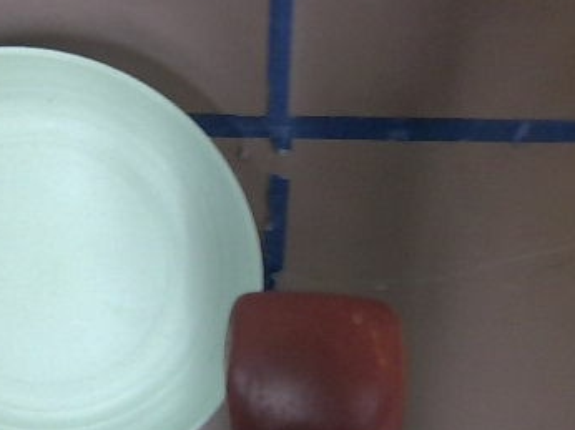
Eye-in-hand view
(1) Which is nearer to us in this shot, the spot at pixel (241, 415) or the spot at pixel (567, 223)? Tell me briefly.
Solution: The spot at pixel (241, 415) is in front.
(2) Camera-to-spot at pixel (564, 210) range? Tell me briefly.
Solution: Depth: 35.4 cm.
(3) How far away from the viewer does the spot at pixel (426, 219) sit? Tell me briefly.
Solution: It's 35.2 cm away.
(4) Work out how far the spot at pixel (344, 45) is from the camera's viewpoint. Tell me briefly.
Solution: It's 32.9 cm away.
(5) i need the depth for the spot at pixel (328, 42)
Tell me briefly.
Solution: The depth is 32.8 cm.
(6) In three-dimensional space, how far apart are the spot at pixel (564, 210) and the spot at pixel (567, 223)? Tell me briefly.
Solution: Around 0.7 cm.
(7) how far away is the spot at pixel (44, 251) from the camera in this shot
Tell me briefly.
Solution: Roughly 34.1 cm from the viewpoint.
